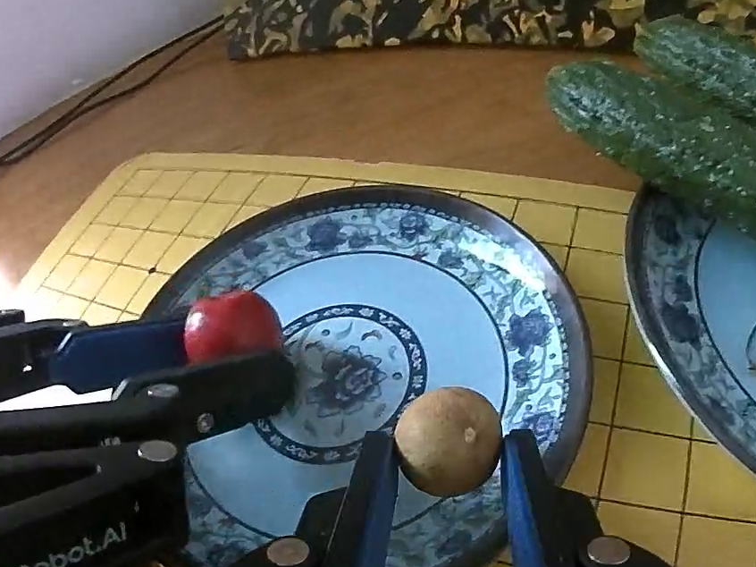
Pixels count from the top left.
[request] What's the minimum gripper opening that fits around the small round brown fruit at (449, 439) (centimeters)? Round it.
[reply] about 2 centimeters
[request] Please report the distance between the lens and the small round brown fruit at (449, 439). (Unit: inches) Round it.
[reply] about 4 inches
